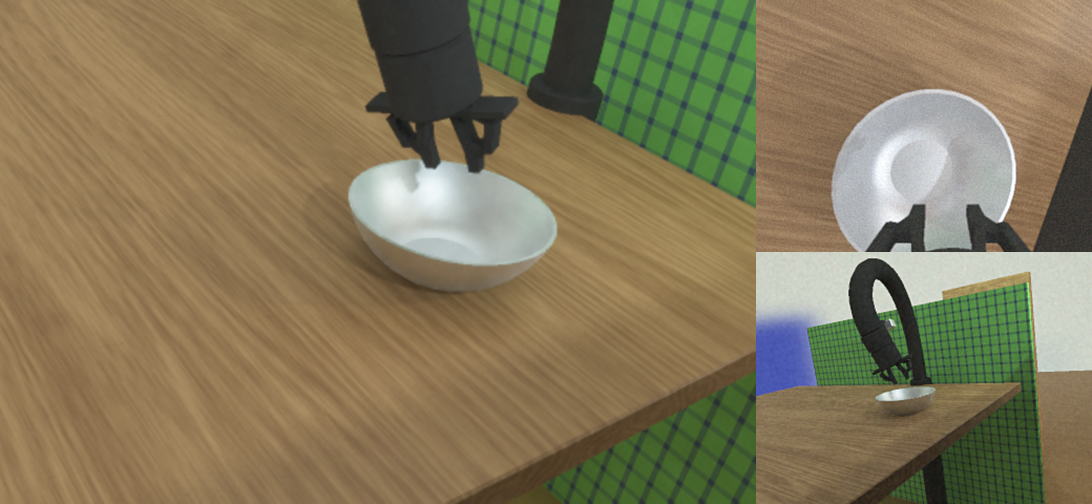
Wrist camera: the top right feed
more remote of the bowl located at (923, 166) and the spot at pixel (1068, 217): The spot at pixel (1068, 217)
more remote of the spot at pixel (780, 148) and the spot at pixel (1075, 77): The spot at pixel (1075, 77)
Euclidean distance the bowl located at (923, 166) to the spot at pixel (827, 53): 5.4 inches
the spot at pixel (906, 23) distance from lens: 8.6 inches
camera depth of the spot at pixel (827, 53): 8.0 inches
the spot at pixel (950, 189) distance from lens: 9.3 inches
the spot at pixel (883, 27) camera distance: 8.4 inches
